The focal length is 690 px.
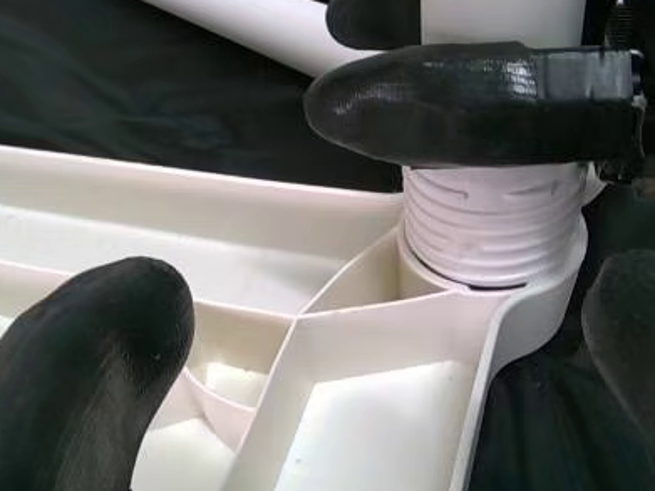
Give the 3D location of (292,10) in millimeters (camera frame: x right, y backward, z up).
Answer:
(-15, -299, 104)

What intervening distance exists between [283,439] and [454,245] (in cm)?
6.4

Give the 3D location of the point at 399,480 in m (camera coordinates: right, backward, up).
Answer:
(0.017, -0.156, -0.054)

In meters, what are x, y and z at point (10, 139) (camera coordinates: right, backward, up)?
(-0.132, -0.284, 0.044)

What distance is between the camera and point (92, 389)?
7.0cm

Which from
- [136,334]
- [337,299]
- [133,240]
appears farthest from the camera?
[133,240]

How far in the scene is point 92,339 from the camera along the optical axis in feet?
0.245

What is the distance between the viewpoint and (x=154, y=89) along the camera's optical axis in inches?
11.75

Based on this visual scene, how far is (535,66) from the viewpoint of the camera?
130 mm

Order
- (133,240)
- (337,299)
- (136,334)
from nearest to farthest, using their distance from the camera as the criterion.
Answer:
(136,334) < (337,299) < (133,240)

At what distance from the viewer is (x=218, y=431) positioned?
0.178 metres

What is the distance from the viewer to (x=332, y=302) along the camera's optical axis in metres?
0.185

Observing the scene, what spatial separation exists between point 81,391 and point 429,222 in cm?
12.1

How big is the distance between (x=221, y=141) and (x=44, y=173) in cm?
6.6

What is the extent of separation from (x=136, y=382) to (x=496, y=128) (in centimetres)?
8.8

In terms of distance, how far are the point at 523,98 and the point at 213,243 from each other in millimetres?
132

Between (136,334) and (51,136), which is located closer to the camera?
(136,334)

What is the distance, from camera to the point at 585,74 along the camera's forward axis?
0.129 m

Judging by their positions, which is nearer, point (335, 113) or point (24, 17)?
point (335, 113)

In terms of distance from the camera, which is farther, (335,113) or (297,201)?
(297,201)

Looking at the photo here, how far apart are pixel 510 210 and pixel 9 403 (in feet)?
0.417

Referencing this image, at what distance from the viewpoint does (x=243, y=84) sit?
0.966 feet

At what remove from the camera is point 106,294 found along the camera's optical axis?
0.273ft
